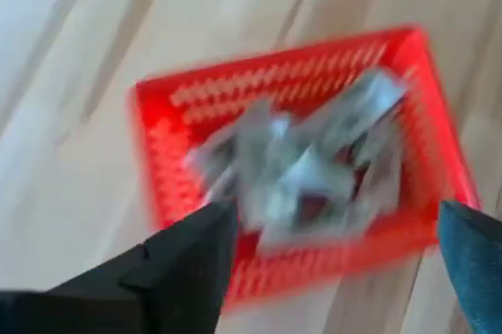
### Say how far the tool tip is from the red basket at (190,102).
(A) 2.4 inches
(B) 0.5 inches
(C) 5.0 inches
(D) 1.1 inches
(C) 5.0 inches

